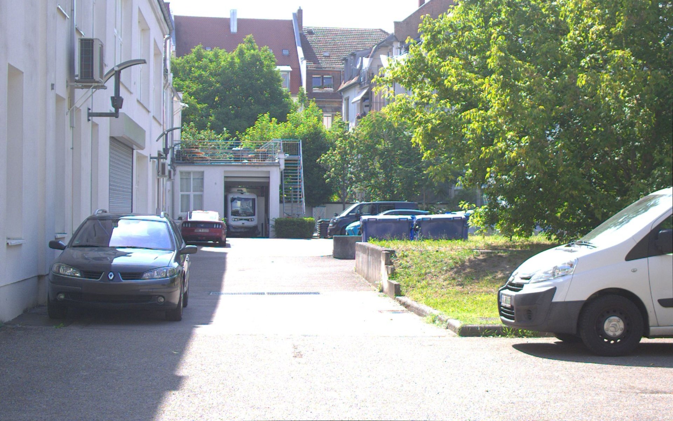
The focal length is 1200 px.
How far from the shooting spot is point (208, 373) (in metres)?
10.9

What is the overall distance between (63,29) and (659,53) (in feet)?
33.3

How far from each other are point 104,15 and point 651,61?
10502 mm

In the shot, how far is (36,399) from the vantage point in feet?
30.3

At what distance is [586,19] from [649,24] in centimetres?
107

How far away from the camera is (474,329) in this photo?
14795mm

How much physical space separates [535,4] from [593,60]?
1839 millimetres

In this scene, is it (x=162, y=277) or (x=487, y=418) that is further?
(x=162, y=277)

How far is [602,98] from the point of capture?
2095 cm

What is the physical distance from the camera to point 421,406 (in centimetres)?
904

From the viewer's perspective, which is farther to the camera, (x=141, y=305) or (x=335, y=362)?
(x=141, y=305)

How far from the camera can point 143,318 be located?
16.3 m

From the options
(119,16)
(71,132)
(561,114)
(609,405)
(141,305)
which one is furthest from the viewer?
(119,16)

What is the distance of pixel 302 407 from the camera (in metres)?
9.02

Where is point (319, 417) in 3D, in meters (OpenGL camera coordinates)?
(-0.11, -1.49, -8.55)

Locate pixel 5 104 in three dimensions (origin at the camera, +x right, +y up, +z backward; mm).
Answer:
(-3822, 1173, -13980)

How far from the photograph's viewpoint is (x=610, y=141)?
827 inches

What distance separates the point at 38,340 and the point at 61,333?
0.75 metres

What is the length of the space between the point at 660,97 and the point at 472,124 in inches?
160

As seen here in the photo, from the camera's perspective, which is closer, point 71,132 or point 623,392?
point 623,392

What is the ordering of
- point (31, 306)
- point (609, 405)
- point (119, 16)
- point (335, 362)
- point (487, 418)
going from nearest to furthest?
1. point (487, 418)
2. point (609, 405)
3. point (335, 362)
4. point (31, 306)
5. point (119, 16)

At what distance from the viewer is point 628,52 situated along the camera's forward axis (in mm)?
19645

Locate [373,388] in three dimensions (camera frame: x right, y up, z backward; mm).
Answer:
(325, -1517, -10049)
